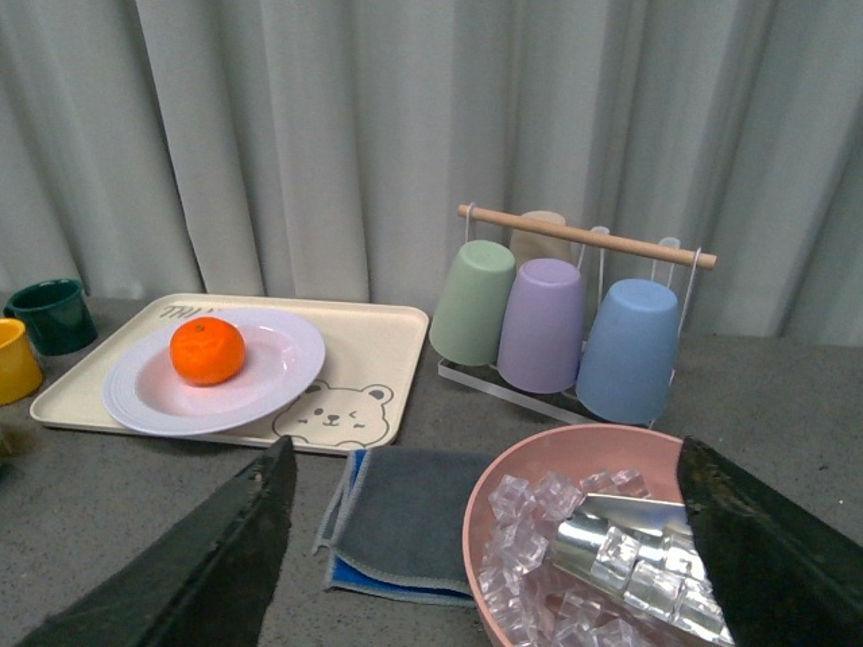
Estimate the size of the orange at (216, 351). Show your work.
Real size ≈ 7.3 cm
Edges: (170, 351), (244, 351)
Size in pixels = 244 − 170 = 74 px
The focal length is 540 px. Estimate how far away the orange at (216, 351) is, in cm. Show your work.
Distance = focal length × real size ÷ size in pixels = 540 × 7.3 ÷ 74 = 53.3 cm
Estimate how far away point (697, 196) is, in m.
0.60
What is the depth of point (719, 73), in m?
0.53
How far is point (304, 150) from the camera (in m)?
0.60
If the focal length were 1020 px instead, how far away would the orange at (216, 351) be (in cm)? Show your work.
Distance = focal length × real size ÷ size in pixels = 1020 × 7.3 ÷ 74 = 100.6 cm
